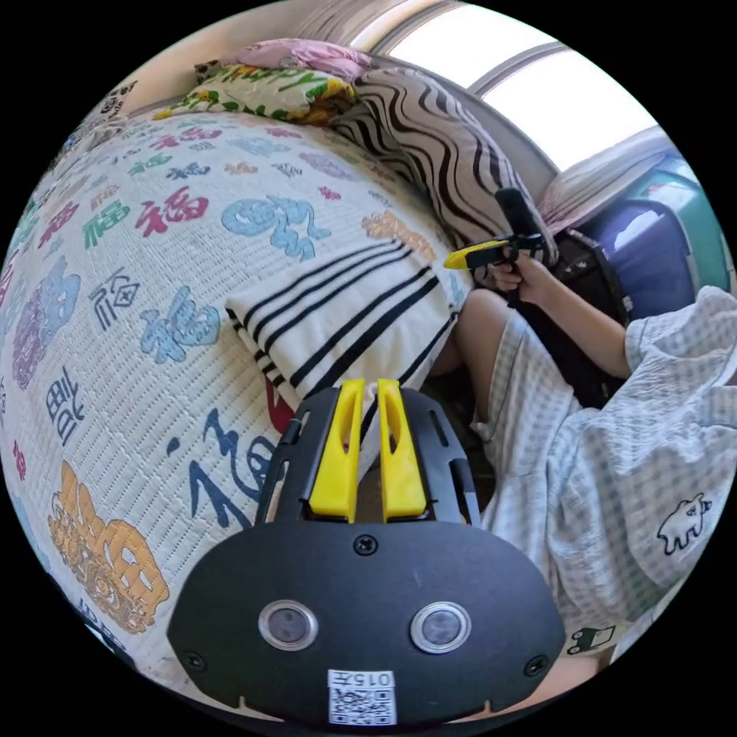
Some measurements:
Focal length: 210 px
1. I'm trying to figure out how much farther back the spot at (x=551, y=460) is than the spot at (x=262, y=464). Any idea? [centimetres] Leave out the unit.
7.9
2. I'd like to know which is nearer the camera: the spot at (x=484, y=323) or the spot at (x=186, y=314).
spot at (x=186, y=314)
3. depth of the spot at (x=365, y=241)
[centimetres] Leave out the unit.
39.0
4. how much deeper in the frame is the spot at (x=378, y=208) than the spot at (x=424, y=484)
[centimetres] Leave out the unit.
40.0
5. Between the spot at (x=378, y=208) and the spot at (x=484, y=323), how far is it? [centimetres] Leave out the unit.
41.1
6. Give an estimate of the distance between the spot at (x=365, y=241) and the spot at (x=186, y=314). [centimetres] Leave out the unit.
35.0
